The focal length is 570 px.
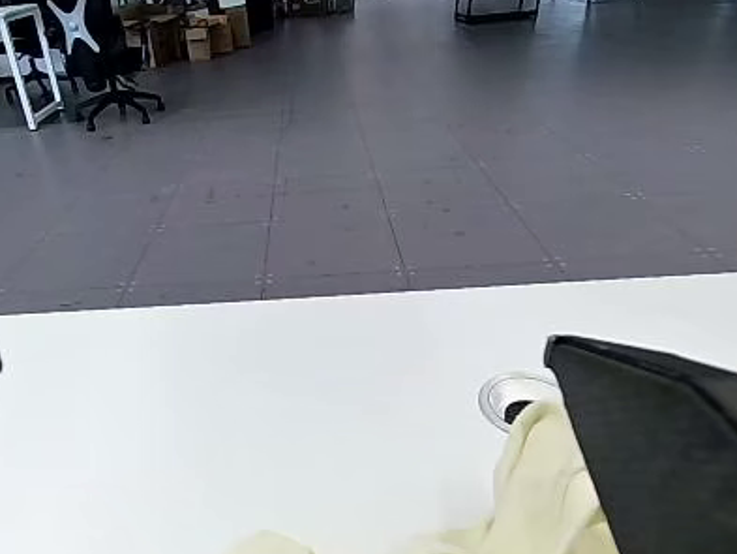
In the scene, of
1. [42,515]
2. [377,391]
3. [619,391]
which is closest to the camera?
[619,391]

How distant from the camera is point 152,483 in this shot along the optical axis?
32.7 centimetres

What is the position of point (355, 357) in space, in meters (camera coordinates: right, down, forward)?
(-0.010, 0.063, 0.436)

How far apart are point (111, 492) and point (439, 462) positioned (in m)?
0.201

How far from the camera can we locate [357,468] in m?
0.335

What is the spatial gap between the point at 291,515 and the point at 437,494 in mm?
84

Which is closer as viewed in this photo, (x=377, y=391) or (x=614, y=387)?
(x=614, y=387)

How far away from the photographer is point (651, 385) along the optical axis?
75 millimetres

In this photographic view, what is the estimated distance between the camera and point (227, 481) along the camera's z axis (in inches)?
12.85

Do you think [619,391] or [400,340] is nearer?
[619,391]

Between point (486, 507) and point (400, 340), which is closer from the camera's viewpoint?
point (486, 507)

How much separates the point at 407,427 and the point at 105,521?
0.635 feet

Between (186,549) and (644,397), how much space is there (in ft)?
0.913

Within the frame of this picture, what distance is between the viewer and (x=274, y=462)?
34.1 cm

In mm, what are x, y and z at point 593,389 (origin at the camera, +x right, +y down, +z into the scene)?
(34, 18, 89)

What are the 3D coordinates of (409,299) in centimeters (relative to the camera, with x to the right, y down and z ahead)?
(3.6, 2.1, 51.3)

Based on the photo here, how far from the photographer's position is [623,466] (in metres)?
0.082

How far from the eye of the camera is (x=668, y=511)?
7.1cm

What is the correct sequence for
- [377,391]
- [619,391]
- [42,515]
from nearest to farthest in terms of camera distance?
1. [619,391]
2. [42,515]
3. [377,391]

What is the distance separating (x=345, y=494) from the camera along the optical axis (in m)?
0.316

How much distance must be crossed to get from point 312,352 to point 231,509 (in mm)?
158

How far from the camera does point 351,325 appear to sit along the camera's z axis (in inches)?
18.73

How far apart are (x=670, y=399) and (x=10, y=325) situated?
1.840ft
